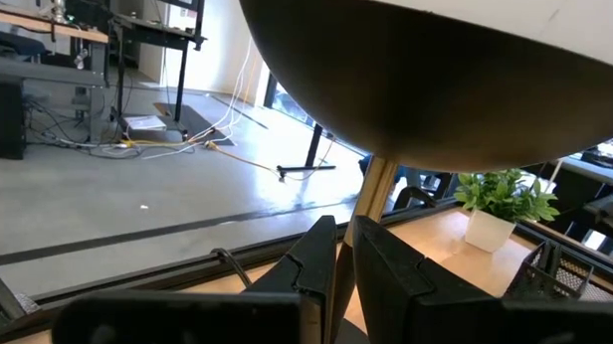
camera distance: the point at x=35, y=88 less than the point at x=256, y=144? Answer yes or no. Yes
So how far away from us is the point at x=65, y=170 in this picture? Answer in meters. 2.17
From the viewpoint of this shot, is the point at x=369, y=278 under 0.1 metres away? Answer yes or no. Yes
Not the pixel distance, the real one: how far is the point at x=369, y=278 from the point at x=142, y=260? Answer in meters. 1.75
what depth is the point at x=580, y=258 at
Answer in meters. 0.60
